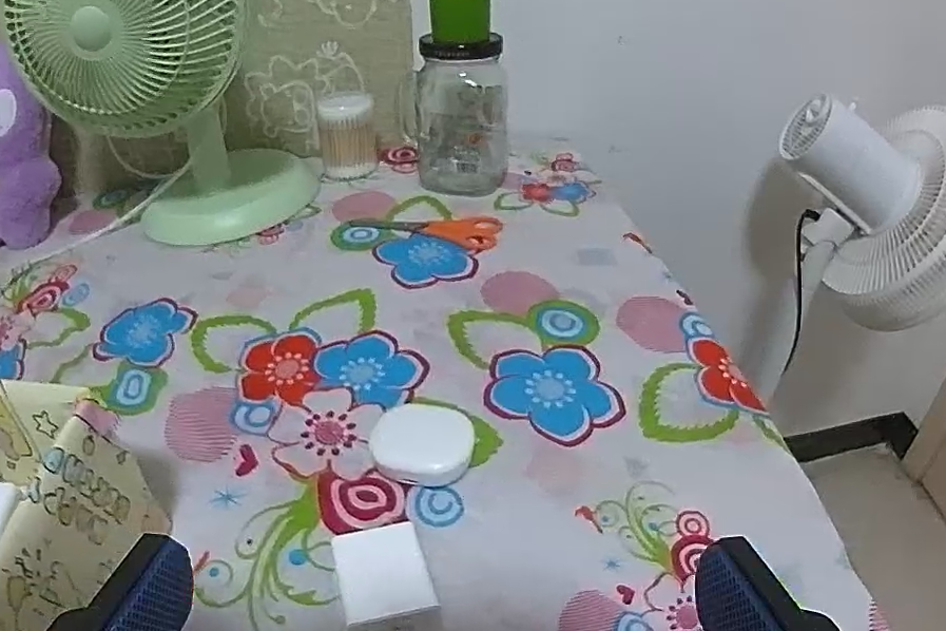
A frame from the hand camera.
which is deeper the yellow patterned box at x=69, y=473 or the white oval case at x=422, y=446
white oval case

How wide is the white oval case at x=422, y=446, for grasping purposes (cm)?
5.4

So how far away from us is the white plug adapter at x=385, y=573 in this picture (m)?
0.261

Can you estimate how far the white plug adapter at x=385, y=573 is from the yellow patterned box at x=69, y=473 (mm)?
136

